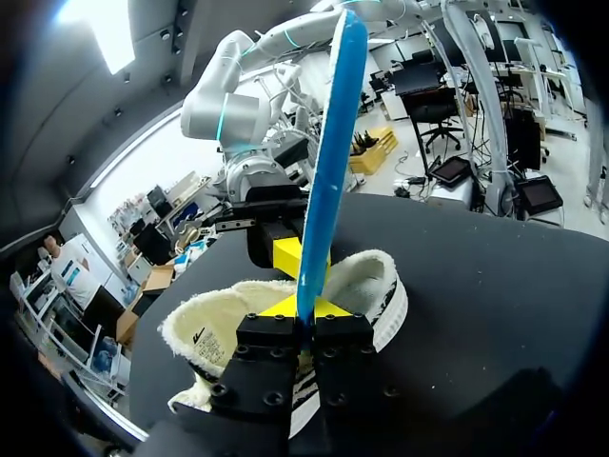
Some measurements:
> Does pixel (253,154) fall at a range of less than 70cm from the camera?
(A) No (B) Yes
(B) Yes
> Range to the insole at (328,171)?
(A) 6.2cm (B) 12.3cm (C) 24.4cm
(A) 6.2cm
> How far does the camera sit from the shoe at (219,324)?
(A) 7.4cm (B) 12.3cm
(B) 12.3cm
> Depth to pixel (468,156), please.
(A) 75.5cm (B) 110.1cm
(A) 75.5cm
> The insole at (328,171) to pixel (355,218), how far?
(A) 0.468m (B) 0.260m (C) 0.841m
(B) 0.260m
